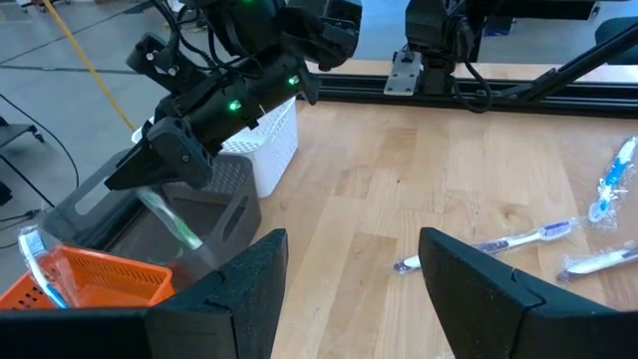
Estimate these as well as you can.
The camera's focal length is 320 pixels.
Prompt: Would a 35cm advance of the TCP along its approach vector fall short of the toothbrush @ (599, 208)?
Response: Nope.

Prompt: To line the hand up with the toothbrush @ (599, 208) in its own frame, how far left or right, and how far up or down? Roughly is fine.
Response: Right 29cm, then down 9cm.

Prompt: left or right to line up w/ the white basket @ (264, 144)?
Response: Left.

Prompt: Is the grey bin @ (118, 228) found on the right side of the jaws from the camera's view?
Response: Nope.

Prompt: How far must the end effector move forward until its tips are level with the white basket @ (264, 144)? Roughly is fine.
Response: 27cm.

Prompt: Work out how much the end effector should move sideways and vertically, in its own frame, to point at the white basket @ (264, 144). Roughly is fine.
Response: Left 8cm, then down 3cm.

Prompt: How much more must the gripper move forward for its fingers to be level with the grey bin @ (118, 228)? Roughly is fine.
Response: 27cm.

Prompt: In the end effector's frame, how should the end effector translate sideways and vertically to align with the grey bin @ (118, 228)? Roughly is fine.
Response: Left 27cm, then down 14cm.

